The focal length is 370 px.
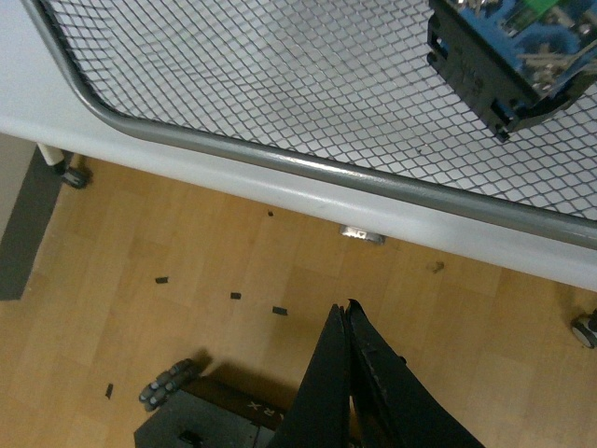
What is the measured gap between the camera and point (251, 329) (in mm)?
968

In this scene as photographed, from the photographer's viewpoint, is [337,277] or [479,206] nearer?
[479,206]

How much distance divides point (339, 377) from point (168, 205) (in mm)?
1041

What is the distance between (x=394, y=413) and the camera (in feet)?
0.21

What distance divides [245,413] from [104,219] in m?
0.67

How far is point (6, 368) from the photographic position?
1.09m

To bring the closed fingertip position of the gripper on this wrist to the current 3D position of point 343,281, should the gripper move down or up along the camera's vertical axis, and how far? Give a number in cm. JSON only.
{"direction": "down", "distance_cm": 11.0}

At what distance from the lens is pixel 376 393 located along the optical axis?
68 mm

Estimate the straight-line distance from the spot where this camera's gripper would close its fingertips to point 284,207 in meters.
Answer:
0.12

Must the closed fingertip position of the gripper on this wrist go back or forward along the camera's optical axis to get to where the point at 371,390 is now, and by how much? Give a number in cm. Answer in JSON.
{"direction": "back", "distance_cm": 2.9}

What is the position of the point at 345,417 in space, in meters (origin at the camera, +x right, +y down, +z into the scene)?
(0.008, 0.032, 0.063)

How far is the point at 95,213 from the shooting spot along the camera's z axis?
1.07 meters

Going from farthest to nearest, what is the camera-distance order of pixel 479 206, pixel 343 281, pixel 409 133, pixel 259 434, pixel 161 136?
pixel 343 281 > pixel 259 434 > pixel 409 133 > pixel 161 136 > pixel 479 206

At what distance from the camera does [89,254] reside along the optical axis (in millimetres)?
1070

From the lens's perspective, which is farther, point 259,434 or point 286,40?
point 259,434

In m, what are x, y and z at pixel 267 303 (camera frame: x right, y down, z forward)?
(-0.083, 0.196, 0.969)

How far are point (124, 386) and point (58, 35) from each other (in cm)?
110.2

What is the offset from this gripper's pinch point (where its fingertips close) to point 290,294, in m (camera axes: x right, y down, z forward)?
(-0.030, 0.147, 0.859)

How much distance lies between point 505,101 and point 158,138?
104 mm

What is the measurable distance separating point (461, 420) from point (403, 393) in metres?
0.94

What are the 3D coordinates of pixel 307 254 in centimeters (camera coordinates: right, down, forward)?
(2.1, 6.6, 96.3)

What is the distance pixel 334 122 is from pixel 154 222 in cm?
94.5

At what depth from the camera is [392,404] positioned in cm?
6.5

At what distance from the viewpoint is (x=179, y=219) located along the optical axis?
103.1 cm

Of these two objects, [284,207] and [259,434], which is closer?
[284,207]

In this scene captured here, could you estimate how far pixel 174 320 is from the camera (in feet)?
3.31

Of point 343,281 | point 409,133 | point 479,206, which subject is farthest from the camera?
point 343,281
